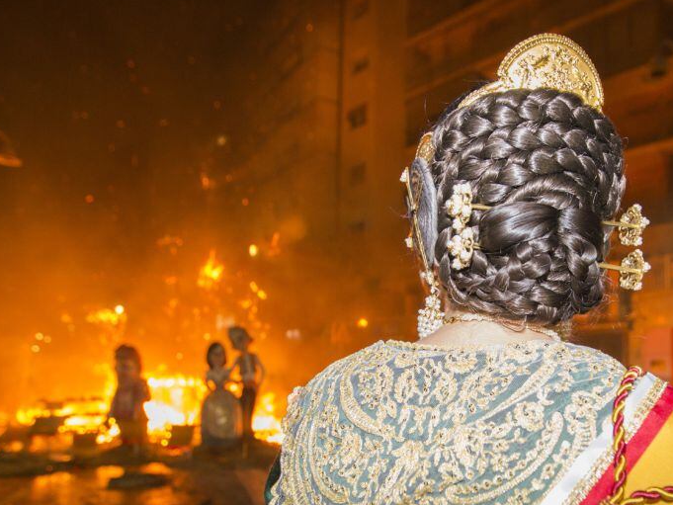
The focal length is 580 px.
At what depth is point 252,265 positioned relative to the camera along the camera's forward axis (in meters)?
29.0

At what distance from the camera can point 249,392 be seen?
1050 centimetres

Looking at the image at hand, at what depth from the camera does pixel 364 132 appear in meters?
29.6

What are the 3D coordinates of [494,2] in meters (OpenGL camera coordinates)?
(6.43, 10.14, -23.14)

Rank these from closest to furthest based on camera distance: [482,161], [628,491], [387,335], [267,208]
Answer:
[628,491] < [482,161] < [387,335] < [267,208]

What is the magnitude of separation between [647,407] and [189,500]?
7.50 meters

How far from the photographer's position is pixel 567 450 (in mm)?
967

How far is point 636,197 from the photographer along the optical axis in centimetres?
1907

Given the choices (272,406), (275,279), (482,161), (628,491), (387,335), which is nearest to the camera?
(628,491)

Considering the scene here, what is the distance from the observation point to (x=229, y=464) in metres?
9.33

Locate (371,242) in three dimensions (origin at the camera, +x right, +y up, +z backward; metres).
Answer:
(1.63, 0.46, -26.52)

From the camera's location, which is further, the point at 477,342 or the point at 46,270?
the point at 46,270

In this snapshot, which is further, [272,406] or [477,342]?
[272,406]

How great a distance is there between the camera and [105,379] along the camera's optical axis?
968 inches

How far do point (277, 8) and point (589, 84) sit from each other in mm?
39317

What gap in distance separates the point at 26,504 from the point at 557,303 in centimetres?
796

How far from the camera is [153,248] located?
3520 centimetres

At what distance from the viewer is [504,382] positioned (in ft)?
3.43

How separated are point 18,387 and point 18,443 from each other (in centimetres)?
1171

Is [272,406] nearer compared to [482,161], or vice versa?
[482,161]

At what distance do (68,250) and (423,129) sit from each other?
3157cm

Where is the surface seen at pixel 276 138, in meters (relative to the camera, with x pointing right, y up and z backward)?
(-3.59, 6.91, -35.60)

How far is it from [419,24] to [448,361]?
93.4ft
